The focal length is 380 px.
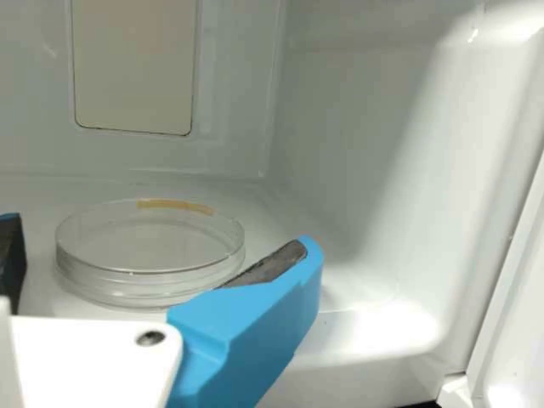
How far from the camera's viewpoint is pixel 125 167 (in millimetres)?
359

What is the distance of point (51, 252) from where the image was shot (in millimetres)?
200

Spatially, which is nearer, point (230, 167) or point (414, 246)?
point (414, 246)

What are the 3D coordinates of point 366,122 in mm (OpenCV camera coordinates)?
(56, -47, 224)

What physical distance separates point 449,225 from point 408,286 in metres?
0.038

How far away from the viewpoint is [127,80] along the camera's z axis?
0.336 m

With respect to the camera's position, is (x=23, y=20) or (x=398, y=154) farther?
(x=23, y=20)

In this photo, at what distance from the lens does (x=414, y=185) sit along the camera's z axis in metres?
0.183

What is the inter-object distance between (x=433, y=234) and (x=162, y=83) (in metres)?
0.269

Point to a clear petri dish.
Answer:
[150,275]

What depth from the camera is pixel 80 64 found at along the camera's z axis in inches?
12.76

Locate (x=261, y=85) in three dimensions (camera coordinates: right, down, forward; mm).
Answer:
(-10, -110, 358)

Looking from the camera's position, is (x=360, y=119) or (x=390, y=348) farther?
(x=360, y=119)

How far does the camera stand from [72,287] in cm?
17.0

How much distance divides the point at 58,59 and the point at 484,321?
35.2 cm

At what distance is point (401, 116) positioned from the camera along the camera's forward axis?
7.68 inches

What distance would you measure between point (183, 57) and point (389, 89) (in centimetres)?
20.4

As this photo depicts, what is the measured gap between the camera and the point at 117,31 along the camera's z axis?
0.320 m
